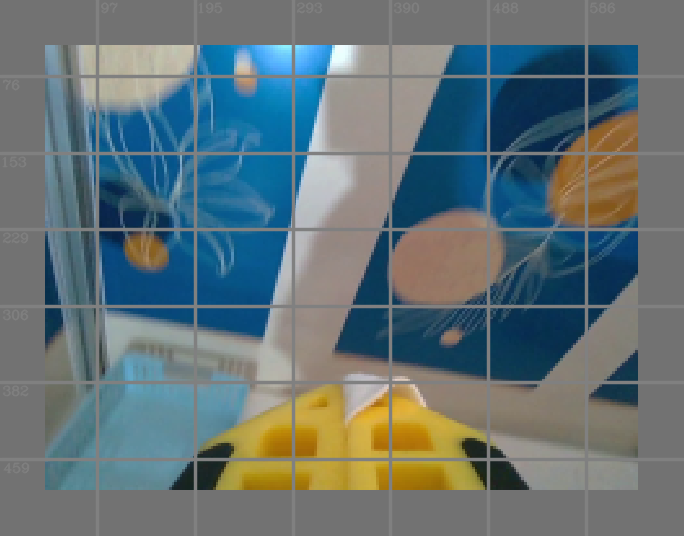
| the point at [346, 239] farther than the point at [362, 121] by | 8.9 cm |
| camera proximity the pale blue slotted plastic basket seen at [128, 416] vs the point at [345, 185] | the point at [345, 185] |
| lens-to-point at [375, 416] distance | 7.3 cm |
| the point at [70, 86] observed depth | 37.9 cm |
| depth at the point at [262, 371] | 66.1 cm |
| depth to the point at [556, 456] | 75.3 cm |
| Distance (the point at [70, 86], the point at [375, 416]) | 47.6 cm |
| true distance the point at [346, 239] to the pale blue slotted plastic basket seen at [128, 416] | 44.4 cm |
